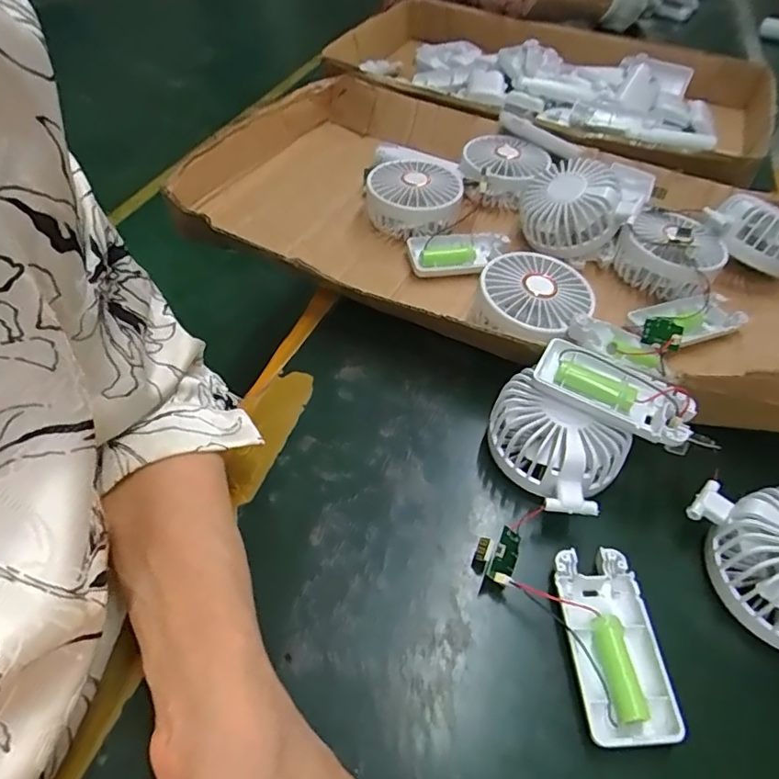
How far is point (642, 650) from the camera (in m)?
0.28
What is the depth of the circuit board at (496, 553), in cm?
31.2
